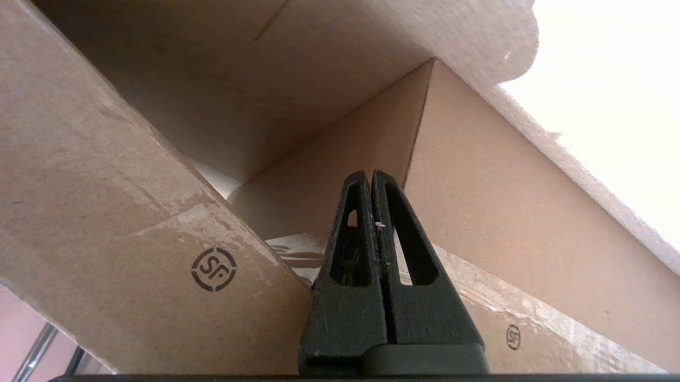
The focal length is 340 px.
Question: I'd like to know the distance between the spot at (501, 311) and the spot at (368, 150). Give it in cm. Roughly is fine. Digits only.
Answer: 10

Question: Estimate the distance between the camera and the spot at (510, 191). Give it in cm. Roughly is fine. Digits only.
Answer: 18

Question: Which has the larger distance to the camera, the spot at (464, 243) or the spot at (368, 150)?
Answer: spot at (368, 150)

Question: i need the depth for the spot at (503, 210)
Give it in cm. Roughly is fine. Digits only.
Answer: 18

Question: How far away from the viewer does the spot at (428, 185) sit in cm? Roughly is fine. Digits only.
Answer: 15

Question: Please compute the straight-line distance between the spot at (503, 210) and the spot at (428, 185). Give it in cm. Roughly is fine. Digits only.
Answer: 5

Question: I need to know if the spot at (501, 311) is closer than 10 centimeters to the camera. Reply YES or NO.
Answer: NO

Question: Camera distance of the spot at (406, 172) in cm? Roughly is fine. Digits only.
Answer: 15

